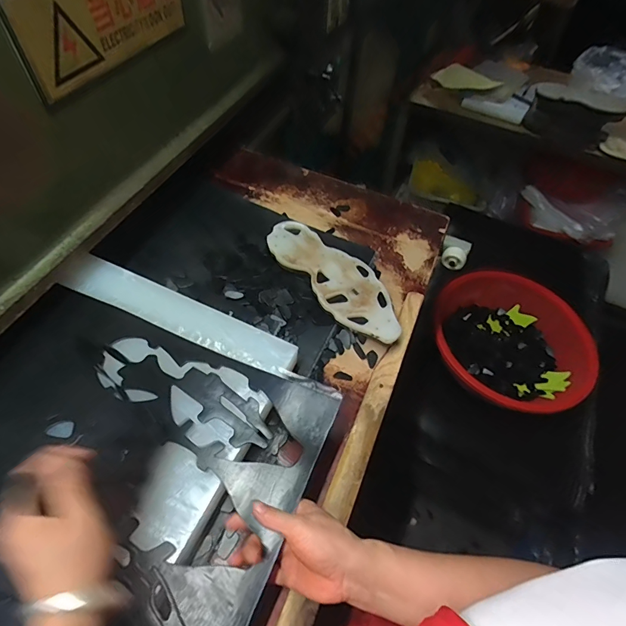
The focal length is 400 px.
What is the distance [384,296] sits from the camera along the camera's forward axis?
60.2 cm

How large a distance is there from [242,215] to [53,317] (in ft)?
1.112

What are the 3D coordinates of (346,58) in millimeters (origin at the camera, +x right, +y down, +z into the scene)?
(105, -790, 1229)

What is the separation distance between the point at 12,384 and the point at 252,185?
0.513 meters

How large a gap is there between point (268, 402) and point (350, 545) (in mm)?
183

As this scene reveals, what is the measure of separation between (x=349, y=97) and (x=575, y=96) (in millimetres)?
702

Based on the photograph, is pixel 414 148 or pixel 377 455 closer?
pixel 377 455

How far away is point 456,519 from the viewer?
1205 millimetres

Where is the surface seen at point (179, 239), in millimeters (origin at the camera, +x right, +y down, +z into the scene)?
(-223, -122, 658)

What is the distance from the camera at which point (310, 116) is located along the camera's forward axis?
1.016 meters

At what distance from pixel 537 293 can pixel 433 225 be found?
1.704 ft

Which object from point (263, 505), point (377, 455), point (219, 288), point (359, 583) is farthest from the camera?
point (377, 455)

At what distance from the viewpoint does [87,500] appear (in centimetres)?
32.0

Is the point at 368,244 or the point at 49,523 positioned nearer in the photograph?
the point at 49,523

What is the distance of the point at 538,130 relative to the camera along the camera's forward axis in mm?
1233

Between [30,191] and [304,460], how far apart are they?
0.431 m

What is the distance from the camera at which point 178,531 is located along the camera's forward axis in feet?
1.307

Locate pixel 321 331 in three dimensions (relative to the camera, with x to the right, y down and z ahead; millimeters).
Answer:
(12, 28, 590)

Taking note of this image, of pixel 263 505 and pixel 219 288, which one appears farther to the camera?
pixel 219 288

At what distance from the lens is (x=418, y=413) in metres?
1.016

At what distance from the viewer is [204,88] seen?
25.96 inches

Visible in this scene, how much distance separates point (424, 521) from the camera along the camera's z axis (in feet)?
4.067

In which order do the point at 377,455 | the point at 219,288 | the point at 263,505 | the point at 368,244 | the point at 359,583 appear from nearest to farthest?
the point at 359,583
the point at 263,505
the point at 219,288
the point at 368,244
the point at 377,455
